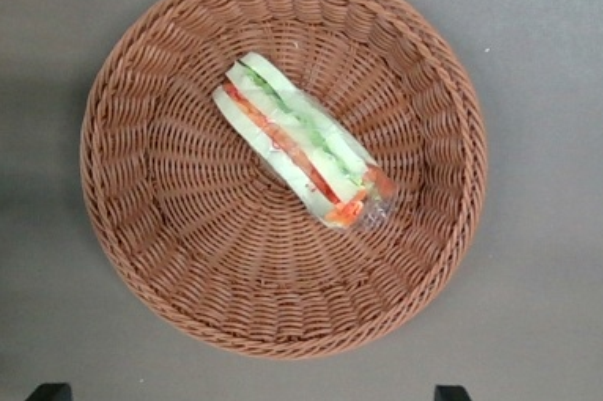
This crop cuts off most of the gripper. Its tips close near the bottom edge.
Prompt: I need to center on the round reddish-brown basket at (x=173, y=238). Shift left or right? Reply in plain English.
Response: Left for the round reddish-brown basket.

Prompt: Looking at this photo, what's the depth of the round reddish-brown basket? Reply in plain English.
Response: Roughly 50.1 cm from the viewpoint.

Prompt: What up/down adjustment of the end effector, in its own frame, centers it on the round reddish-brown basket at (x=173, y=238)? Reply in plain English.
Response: Move the gripper 3.6 cm down.

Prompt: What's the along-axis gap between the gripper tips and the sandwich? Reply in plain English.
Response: 23.8 cm from the fingertips.

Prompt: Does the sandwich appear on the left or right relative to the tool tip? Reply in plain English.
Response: Looks like right.

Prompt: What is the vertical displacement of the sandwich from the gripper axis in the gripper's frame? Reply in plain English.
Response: Roughly 5.1 cm up.

